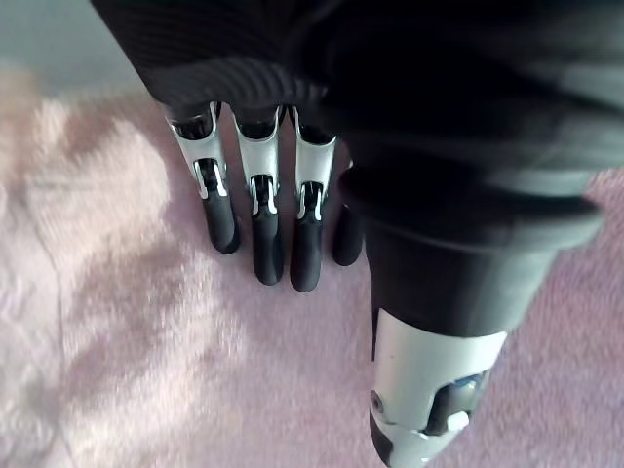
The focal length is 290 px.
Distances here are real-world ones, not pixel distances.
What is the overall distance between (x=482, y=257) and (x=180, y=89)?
3.21 inches

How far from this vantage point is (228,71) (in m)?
0.068

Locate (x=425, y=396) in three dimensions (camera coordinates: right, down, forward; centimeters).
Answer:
(2.4, 3.5, 6.7)

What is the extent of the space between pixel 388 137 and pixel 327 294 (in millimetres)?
102

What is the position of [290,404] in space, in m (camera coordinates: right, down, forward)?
(-0.014, 0.076, 0.141)

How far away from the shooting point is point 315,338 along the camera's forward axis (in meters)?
0.143

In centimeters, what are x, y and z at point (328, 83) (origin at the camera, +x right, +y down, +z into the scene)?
(0.1, -3.0, 5.5)

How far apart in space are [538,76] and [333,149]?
3.33 inches

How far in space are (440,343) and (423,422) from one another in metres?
0.023

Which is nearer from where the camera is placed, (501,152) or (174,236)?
(501,152)

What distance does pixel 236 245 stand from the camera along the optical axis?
0.474 feet

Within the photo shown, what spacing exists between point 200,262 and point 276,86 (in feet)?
0.342

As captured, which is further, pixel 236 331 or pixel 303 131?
pixel 236 331

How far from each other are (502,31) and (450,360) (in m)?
0.058

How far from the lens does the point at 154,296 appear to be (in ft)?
0.478

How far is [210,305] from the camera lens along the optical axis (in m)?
0.148

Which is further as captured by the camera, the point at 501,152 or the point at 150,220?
the point at 150,220

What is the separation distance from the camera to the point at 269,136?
0.117 metres

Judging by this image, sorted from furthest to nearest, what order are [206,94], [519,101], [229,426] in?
[229,426] → [206,94] → [519,101]

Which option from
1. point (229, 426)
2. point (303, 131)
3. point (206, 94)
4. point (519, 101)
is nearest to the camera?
point (519, 101)

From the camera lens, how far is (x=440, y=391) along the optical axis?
65 mm

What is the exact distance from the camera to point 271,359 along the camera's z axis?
5.67 inches

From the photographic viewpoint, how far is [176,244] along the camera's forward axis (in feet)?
0.487
